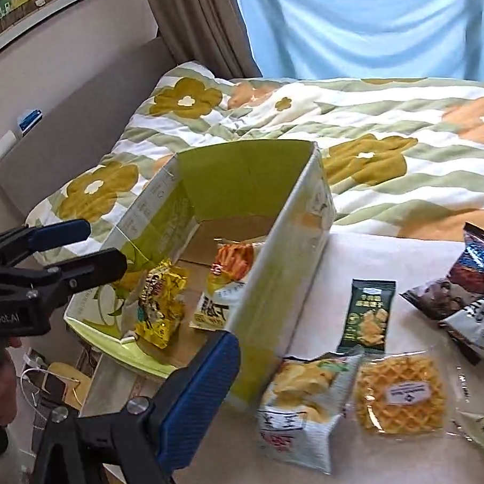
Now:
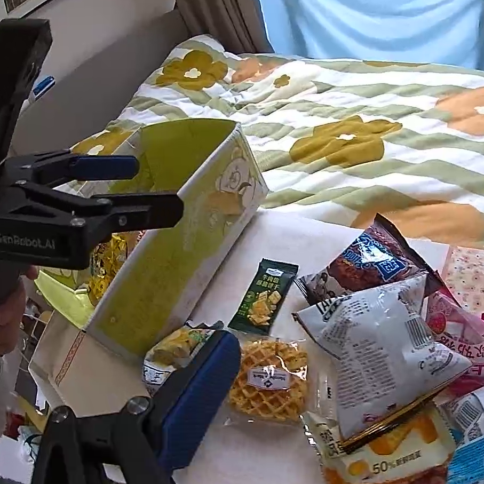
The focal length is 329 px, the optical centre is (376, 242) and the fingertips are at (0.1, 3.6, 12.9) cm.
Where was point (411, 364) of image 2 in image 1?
out of view
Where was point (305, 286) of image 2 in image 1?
[417, 298]
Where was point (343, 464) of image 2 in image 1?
out of view
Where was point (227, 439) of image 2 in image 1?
[367, 467]
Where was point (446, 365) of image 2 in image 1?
out of view
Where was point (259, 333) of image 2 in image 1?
[375, 352]
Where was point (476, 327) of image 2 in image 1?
out of view
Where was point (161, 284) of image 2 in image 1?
[268, 318]
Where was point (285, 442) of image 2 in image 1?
[431, 451]
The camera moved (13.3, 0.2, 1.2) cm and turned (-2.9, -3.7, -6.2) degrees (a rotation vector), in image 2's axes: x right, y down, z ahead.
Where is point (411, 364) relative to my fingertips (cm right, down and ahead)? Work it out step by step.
Same point in image 1: out of view, so can't triangulate
Depth by eye: about 21.1 cm
Right of the camera: about 2.4 cm
Down from the camera: about 8.2 cm
Offset = (right, down, depth) - fingertips = (2.4, 8.2, 21.1) - (0.1, 3.6, 12.9) = (2.3, 4.6, 8.2) cm
Between the fingers? no
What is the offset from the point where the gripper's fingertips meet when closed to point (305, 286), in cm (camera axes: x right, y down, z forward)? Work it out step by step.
Same point in image 1: (417, 298)
Lens distortion: small
Without the rotation = (417, 298) rotated by (2.9, 3.7, 6.2) degrees = (433, 287)
Shift in x = 433 - 305 = 128 px
Pixels from centre = 433 - 376 = 57 px
Depth = (focal length * move right - pixels from centre * move ahead) / shift = (329 * 13.3 - 57 * 1.2) / 128 = (4375.7 - 68.4) / 128 = 4307.3 / 128 = 33.7 cm
Right of the camera: about -7.5 cm
Down from the camera: about 4.6 cm
Offset = (right, down, depth) - fingertips = (-7.5, 4.6, 33.7) - (0.1, 3.6, 12.9) = (-7.6, 1.0, 20.8) cm
Between the fingers? no
